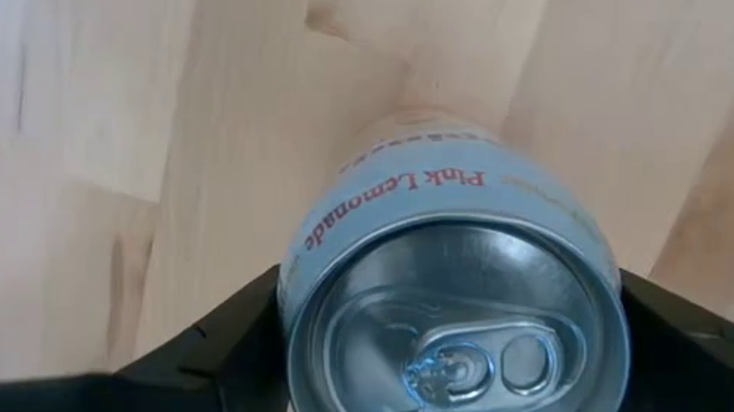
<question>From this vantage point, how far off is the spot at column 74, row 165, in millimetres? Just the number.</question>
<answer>231</answer>
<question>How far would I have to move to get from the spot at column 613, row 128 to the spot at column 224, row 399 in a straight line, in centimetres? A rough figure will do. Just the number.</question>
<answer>20</answer>
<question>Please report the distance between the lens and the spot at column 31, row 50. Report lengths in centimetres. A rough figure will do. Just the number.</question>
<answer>22</answer>
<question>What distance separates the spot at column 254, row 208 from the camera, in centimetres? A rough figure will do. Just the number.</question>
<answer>23</answer>
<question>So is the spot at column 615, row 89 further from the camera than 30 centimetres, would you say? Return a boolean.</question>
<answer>false</answer>
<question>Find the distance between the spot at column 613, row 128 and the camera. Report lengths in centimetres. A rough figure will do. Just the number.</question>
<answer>21</answer>
